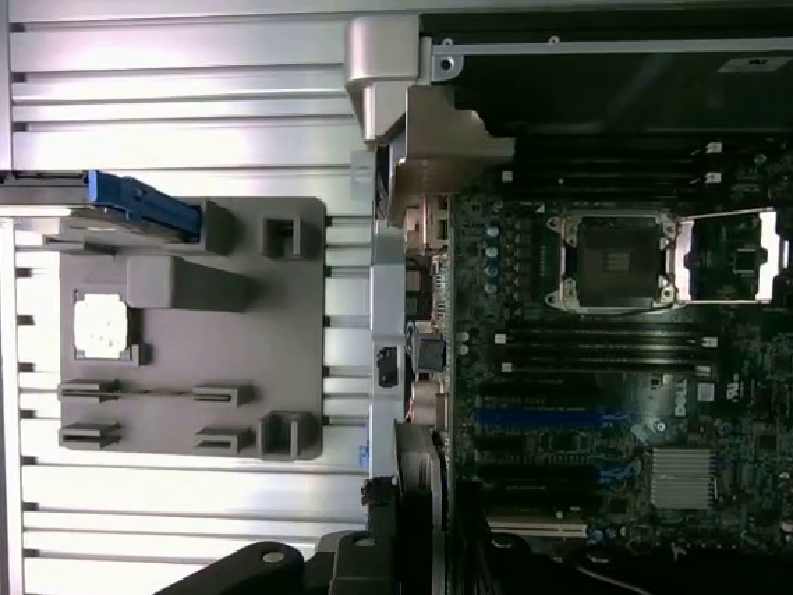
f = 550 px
What sign is the CPU socket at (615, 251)'s horizontal offset from centre if leftward counts as positive, positive or negative?
Answer:
negative
Compared with the left side of the image, does the right side show less or more of the CPU socket?
Answer:
more
